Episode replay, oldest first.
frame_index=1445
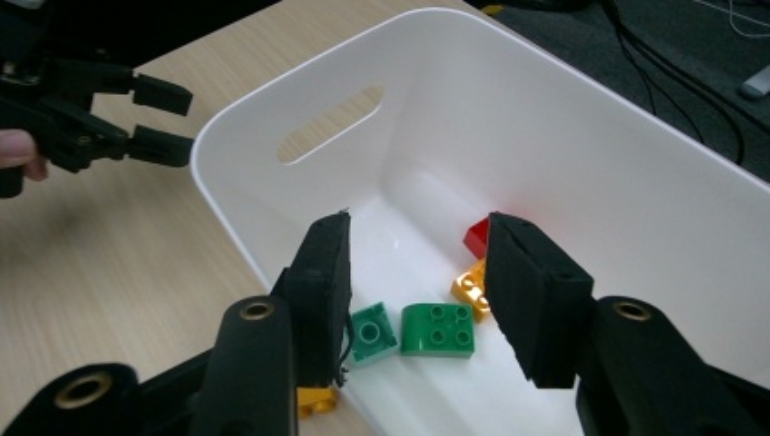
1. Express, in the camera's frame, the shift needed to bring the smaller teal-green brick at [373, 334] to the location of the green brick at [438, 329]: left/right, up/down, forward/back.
right by 42 mm, up by 5 mm and back by 4 mm
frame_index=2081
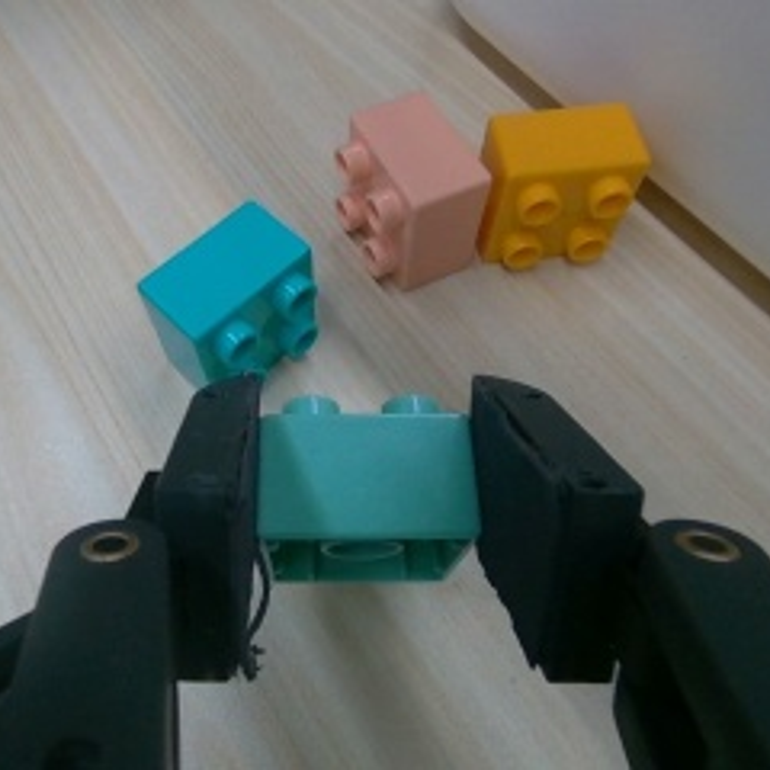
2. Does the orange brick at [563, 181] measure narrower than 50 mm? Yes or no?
yes
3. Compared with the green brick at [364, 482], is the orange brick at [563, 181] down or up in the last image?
up
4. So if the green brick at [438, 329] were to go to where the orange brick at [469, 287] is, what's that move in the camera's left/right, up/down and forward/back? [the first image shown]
right by 24 mm, up by 24 mm and forward by 17 mm
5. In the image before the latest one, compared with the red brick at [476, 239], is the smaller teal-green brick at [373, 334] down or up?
down
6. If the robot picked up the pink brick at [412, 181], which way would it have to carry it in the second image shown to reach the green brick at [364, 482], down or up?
down
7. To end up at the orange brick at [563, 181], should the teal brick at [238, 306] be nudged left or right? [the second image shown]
right
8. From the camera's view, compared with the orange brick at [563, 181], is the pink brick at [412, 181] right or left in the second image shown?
left
